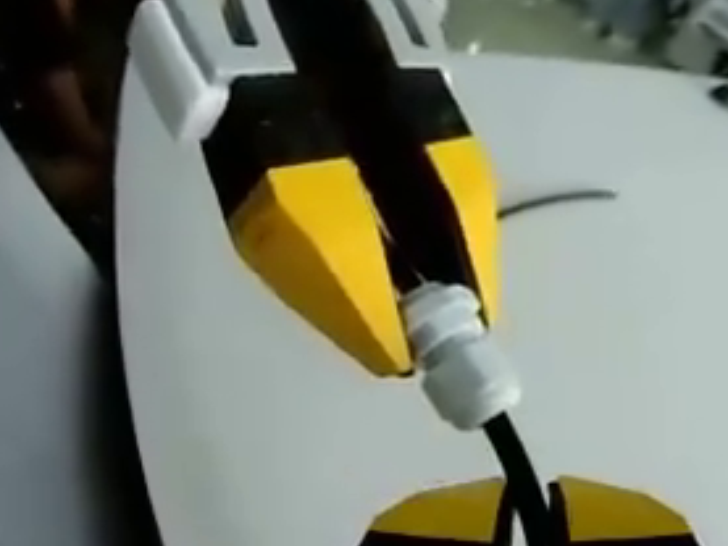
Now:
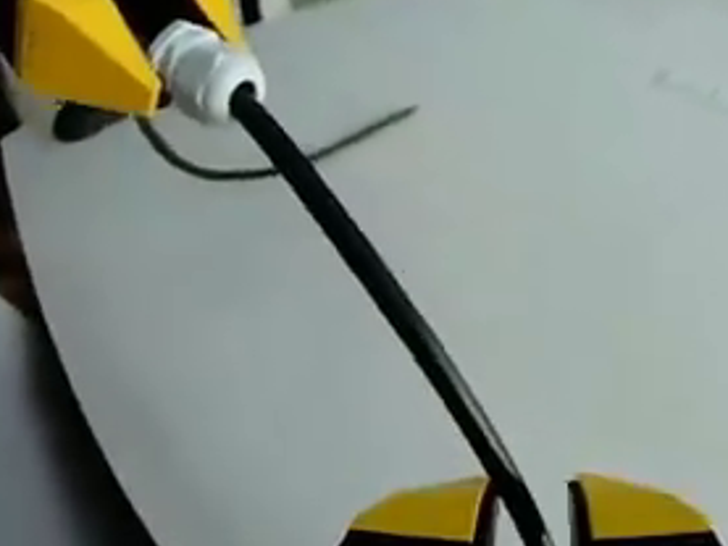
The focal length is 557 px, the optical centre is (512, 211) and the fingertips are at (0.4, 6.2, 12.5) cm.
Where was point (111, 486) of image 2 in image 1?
[137, 488]
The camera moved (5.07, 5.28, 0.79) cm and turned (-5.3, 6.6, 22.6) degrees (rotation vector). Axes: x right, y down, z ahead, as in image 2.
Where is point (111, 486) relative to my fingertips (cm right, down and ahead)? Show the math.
Same point in image 1: (137, 488)
Lens distortion: too large to triangulate
Estimated depth ~ 19.9 cm
Right of the camera ~ -20.1 cm
Down from the camera ~ 13.8 cm
From the fingertips = (right, down, depth) - fingertips = (-20.1, 13.8, 19.9) - (0.4, 6.2, 12.5) = (-20.5, 7.6, 7.4) cm
Would the fingertips close on that exact spot? no
